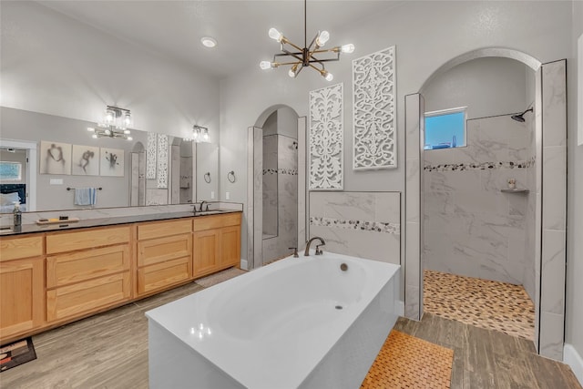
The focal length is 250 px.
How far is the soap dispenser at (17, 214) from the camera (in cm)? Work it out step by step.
Edges: (16, 201), (17, 226)
Real size ≈ 22.0 cm
Size in the image = √((17 − 16)² + (226 − 201)²) = 25 px
Depth = focal length × real size / size in the image = 250 × 22.0 / 25 = 220.0 cm
